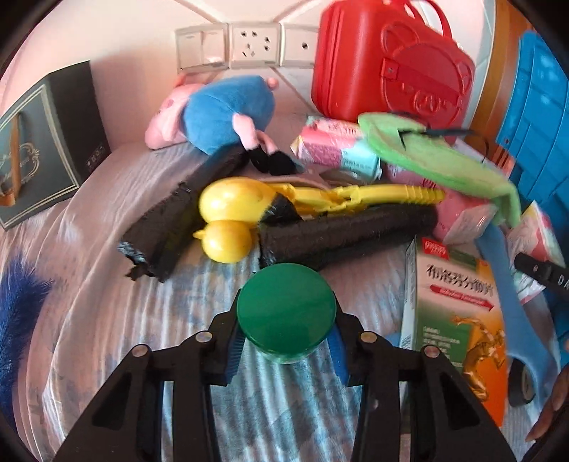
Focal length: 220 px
Measured from the camera, the black foam roll at [349, 231] is 13.3 cm away.
The range from the camera to the green-lidded jar at [286, 313] is 8.3 cm.
Taking depth into account, the spot at pixel [237, 63] and the green-lidded jar at [286, 313] are 36.3 cm apart.
From the lens, the striped cloth at [142, 320] is about 11.5 cm away.
The camera depth at the spot at pixel [167, 129] is 20.2 cm.
Seen from the camera, the medicine box at [459, 320] lies at a depth of 9.7 cm.
From the lens, the blue-and-pink soft toy at [221, 110] is about 18.1 cm away.
The distance between the lens and the spot at pixel [288, 427] is 8.4 cm.
